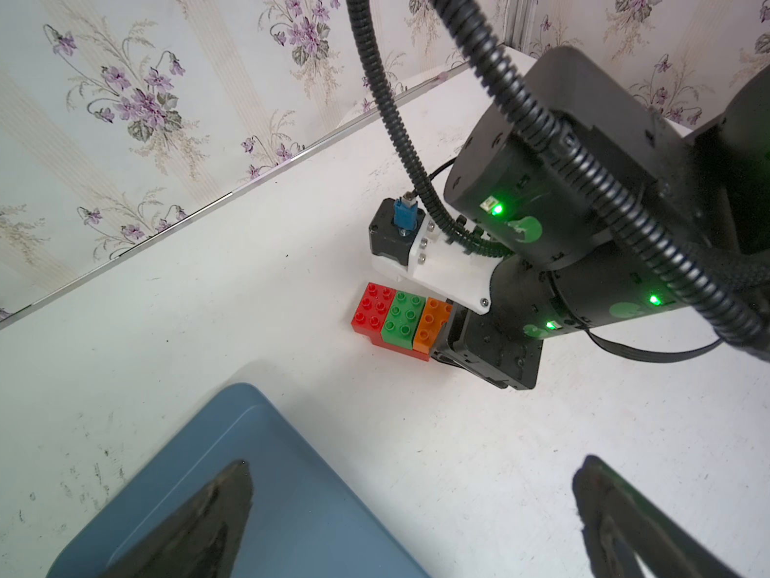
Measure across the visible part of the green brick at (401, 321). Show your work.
Physical span ~ 5.0 cm
Opposite edges: (395, 344), (410, 294)
Span in pixels = sqrt((410 - 395)**2 + (344 - 294)**2) = 52 px
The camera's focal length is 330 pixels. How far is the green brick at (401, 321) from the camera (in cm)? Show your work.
Depth = focal length * physical span / span in pixels = 330 * 5.0 / 52 = 31.7 cm
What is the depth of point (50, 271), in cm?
43.0
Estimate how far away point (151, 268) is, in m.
0.43
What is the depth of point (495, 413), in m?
0.31
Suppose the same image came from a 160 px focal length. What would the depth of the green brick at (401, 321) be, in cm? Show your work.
Depth = focal length * physical span / span in pixels = 160 * 5.0 / 52 = 15.4 cm
